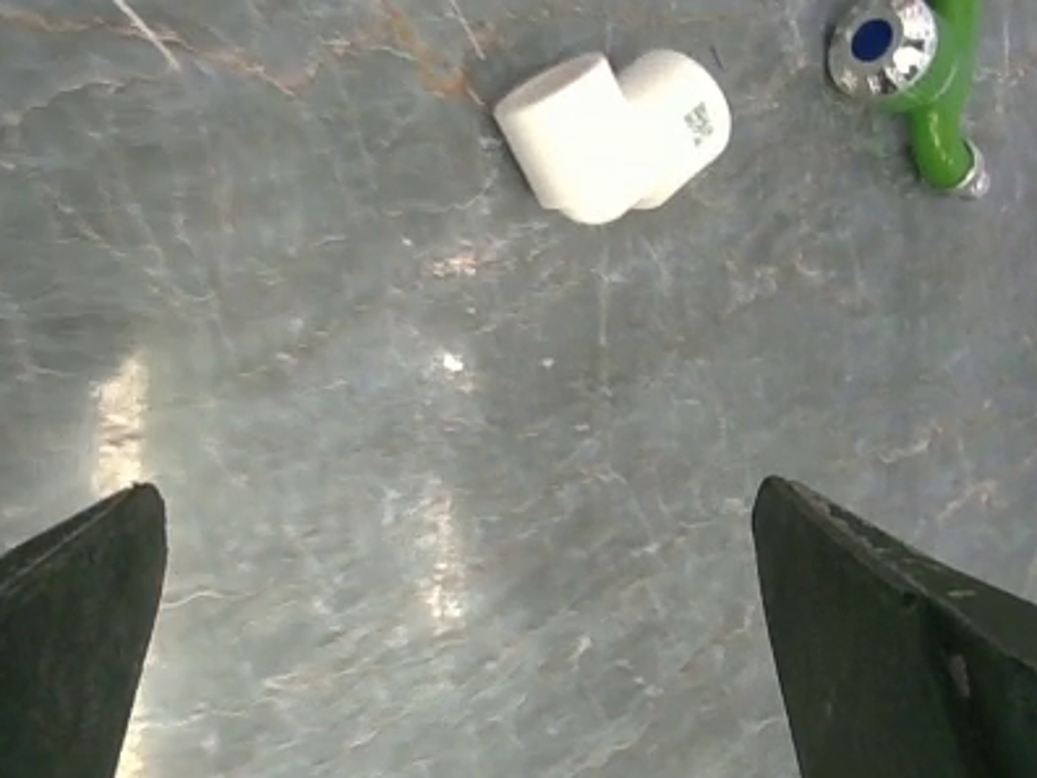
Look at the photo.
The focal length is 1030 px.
Q: For a two-finger grasp, how wide is the white plastic elbow fitting? Reply in plain English.
A: My estimate is 61 millimetres.
Q: What's the range from the camera to the white plastic elbow fitting? Reply in plain English.
A: Approximately 272 millimetres.
Q: Estimate how far from the lens the green faucet is. Reply in plain English.
A: Close to 348 millimetres.
